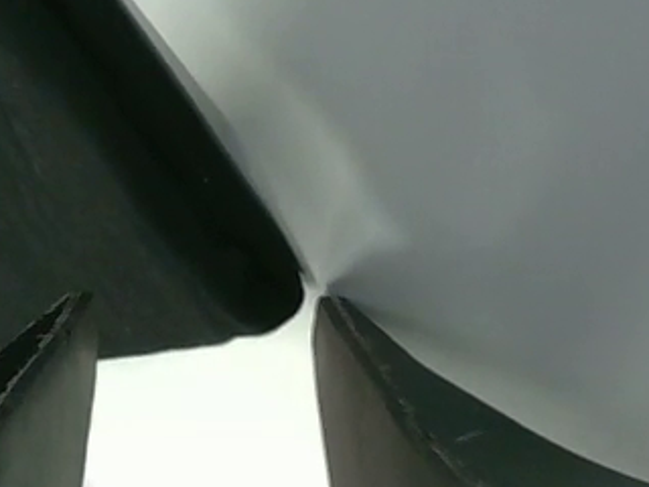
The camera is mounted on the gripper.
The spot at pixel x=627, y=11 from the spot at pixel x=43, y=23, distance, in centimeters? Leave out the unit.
10.8
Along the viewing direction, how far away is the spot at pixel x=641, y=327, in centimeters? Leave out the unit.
11.5
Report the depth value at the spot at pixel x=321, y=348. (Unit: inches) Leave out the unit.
5.8
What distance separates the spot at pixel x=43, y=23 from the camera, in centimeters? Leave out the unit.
15.4
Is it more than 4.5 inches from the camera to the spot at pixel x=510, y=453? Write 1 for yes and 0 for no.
0
